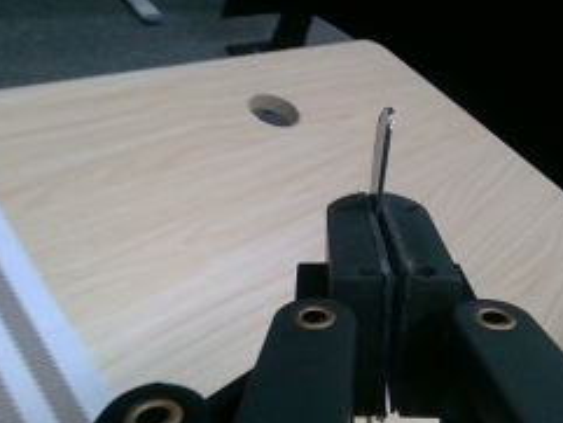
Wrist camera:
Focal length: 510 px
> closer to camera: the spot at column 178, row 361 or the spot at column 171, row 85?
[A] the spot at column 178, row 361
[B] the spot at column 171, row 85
A
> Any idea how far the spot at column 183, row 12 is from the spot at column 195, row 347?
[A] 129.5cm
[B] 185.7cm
B
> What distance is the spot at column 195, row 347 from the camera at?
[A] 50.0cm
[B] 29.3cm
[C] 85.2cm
B
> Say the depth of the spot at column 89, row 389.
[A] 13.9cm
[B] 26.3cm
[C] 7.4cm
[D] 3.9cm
B
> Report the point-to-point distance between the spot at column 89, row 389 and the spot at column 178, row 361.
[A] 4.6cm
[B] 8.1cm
A
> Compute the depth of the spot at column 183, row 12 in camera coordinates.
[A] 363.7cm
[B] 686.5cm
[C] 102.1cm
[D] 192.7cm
D
